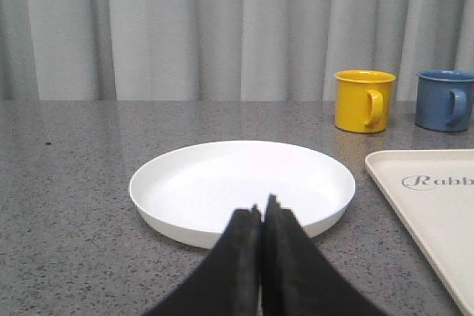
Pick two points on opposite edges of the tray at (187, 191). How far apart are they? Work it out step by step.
Real span: about 17.9 cm
Opposite edges: (134, 204), (353, 179)
Span in pixels = sqrt((353 - 134)^2 + (204 - 179)^2) = 220 px
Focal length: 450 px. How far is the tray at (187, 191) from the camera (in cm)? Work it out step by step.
Distance from the camera = focal length * real span / span in pixels = 450 * 17.9 / 220 = 36.6 cm
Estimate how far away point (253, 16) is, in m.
0.695
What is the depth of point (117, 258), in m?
0.301
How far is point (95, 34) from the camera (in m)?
0.705
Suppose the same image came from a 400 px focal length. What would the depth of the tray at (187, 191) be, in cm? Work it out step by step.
Distance from the camera = focal length * real span / span in pixels = 400 * 17.9 / 220 = 32.5 cm
